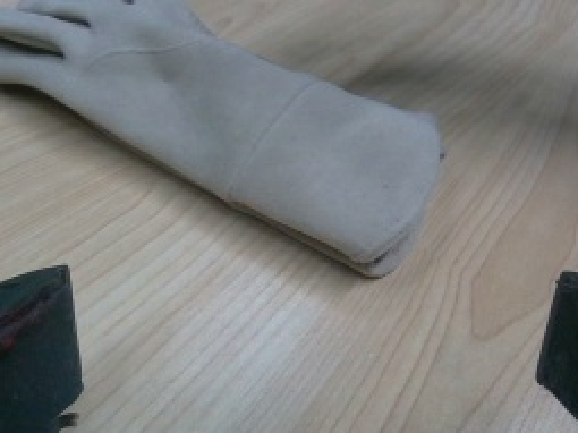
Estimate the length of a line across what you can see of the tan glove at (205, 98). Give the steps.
Actual size ≈ 5.6 cm
Opposite edges: (171, 168), (232, 46)
Apparent size = √((232 − 171)² + (168 − 46)²) = 136 px
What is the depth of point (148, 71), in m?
0.211
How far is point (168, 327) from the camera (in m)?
0.150
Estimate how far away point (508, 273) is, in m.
0.166
